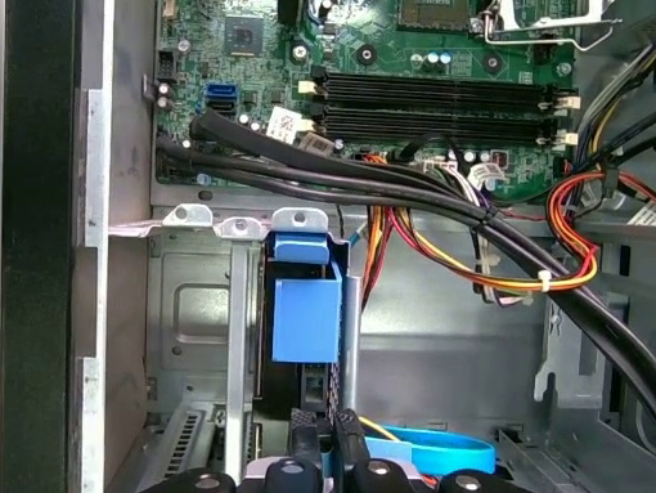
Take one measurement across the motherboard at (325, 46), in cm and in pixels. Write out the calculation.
True span ~ 24.3 cm
Edge pixels: (159, 38), (572, 59)
Apparent span = sqrt((572 - 159)**2 + (59 - 38)**2) = 414 px
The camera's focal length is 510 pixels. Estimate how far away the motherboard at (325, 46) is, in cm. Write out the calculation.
Depth = focal length * true span / apparent span = 510 * 24.3 / 414 = 29.9 cm
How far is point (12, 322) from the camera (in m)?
0.14
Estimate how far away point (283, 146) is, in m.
0.23
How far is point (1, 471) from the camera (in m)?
0.14
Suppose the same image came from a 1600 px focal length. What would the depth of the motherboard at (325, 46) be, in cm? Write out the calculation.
Depth = focal length * true span / apparent span = 1600 * 24.3 / 414 = 93.9 cm
